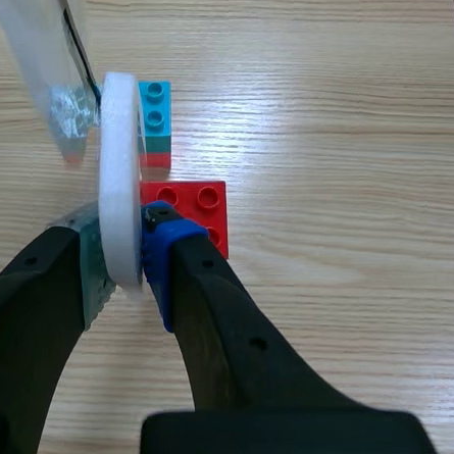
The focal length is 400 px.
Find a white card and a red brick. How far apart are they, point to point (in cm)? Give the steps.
White card: pixel (119, 158), depth ≈ 9.5 cm
Red brick: pixel (188, 200), depth ≈ 16.2 cm
Difference in the image plane ≈ 2.1 cm
Depth difference = 16.2 - 9.5 = 6.7 cm
Distance = sqrt(difference in the image plane^2 + depth difference^2) = sqrt(2.1^2 + 6.7^2) = 7.0 cm
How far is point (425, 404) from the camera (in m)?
0.20
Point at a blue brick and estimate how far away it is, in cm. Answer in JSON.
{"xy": [154, 113], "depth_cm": 20.3}
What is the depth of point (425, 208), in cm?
23.5
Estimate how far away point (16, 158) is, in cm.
24.3
